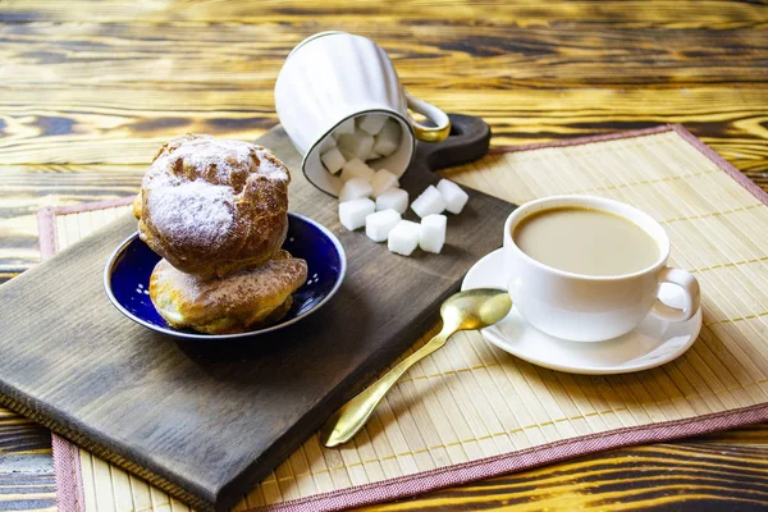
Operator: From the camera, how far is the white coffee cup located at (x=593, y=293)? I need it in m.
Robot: The white coffee cup located at (x=593, y=293) sits 0.747 m from the camera.
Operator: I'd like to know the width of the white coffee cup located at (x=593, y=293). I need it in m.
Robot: The white coffee cup located at (x=593, y=293) has a width of 0.082 m.
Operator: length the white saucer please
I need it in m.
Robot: Tip to tip, the white saucer measures about 0.138 m.
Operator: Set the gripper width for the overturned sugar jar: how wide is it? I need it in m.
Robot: To fit around the overturned sugar jar, the fingers should spread 0.102 m.
